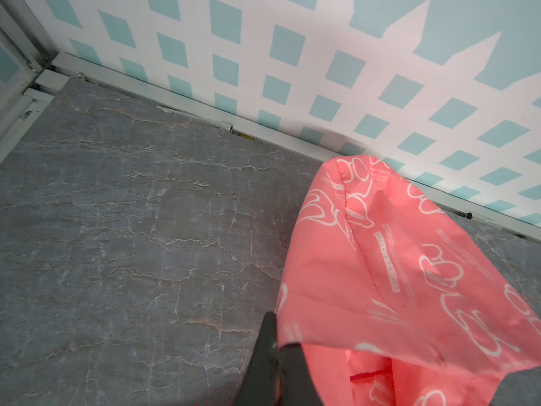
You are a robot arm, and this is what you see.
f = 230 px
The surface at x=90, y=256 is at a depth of 20.4 cm.
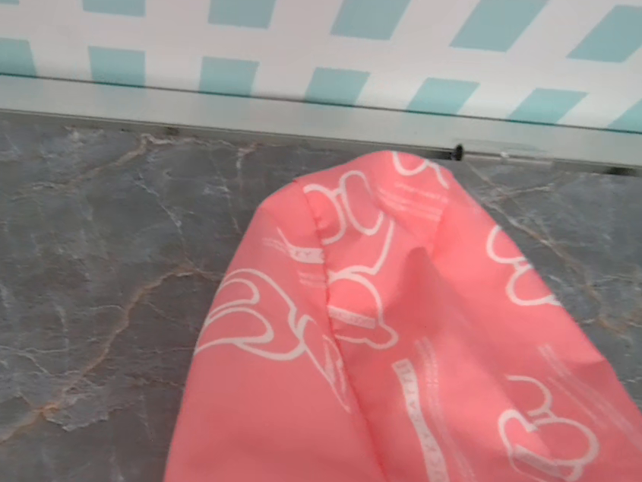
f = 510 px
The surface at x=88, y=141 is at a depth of 23.1 cm.
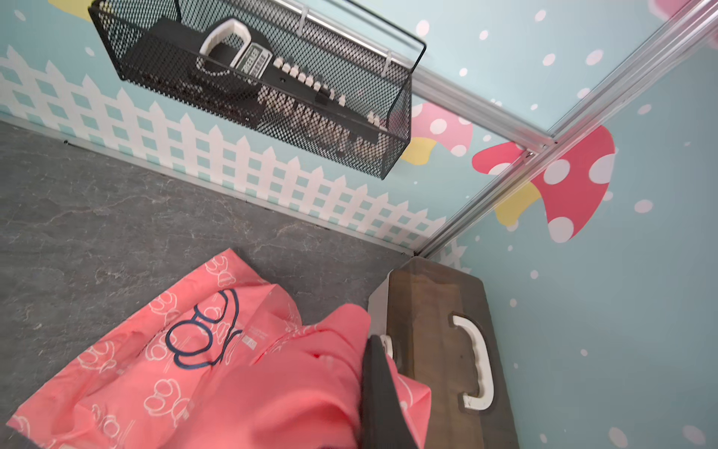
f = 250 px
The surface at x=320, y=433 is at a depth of 5.8 cm.
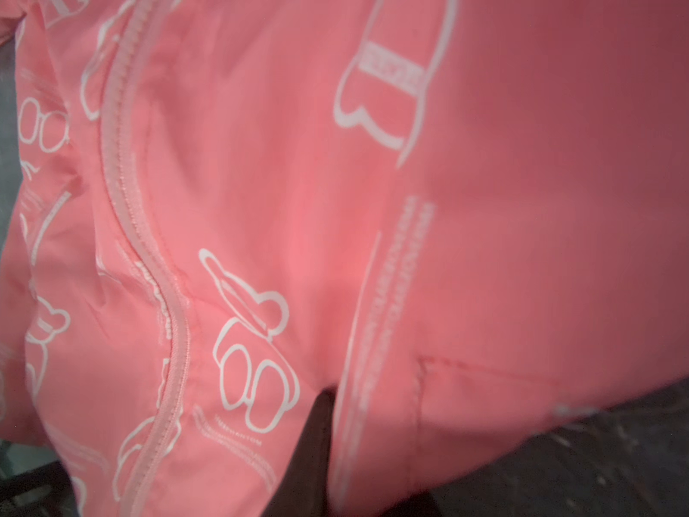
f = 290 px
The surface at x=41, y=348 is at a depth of 16.2 cm.
